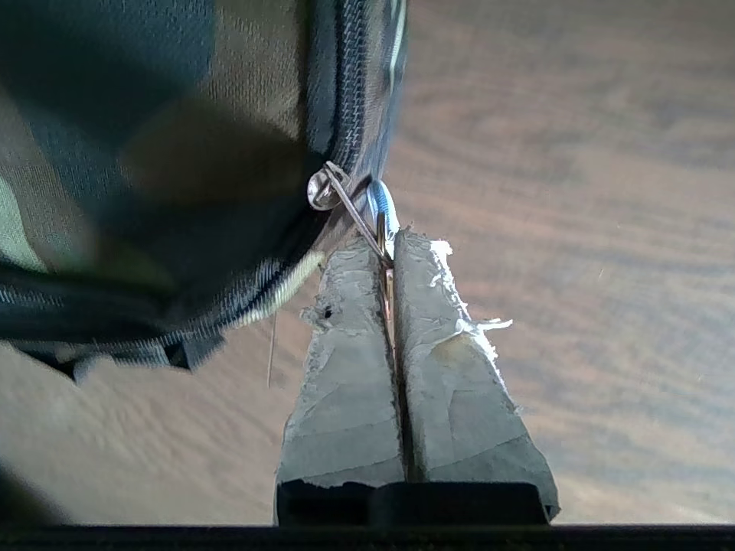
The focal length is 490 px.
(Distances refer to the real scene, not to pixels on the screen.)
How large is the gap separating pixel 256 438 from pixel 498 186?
262 mm

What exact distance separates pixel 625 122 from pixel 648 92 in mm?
16

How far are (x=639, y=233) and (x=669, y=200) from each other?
0.02 metres

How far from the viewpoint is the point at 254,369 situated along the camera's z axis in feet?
1.18

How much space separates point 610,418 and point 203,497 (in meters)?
0.33

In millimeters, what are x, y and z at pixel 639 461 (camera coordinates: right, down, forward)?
(173, 119, 321)

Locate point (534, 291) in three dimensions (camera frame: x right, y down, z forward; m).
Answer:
(0.097, 0.009, 0.294)

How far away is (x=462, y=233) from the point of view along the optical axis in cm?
29.0

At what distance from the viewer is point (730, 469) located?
311 millimetres

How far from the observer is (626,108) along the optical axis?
0.25m

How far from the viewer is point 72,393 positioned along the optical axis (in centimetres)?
41.0

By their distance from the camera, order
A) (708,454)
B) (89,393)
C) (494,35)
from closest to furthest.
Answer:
(494,35)
(708,454)
(89,393)

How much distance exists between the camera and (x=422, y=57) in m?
0.26

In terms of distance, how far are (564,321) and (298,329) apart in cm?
16.9

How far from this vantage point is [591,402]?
0.31 m

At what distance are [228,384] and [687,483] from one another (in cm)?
31.6

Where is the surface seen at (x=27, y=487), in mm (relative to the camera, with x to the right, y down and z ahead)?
(-345, 216, 479)

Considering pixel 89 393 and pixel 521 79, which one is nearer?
pixel 521 79

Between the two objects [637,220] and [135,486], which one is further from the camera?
[135,486]

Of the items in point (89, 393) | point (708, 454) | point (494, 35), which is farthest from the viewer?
point (89, 393)

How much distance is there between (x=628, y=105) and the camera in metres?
0.25

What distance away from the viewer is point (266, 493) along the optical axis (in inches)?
15.98

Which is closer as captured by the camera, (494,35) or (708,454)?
(494,35)
